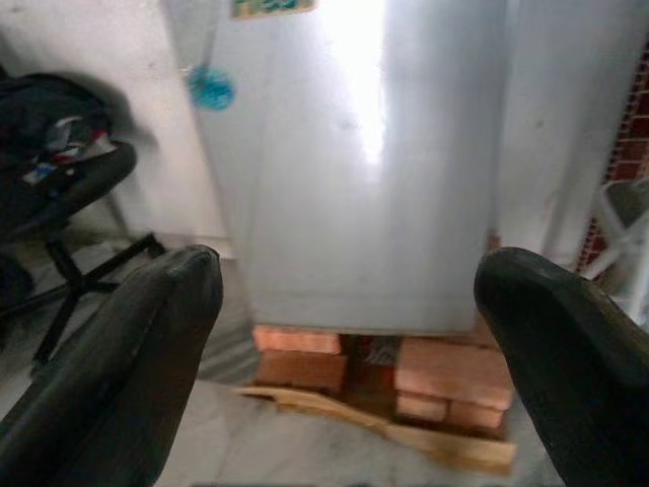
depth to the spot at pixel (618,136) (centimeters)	88.5
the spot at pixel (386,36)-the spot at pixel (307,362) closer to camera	spot at pixel (386,36)
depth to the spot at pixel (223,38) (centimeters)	57.0
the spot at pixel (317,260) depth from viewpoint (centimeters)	77.8
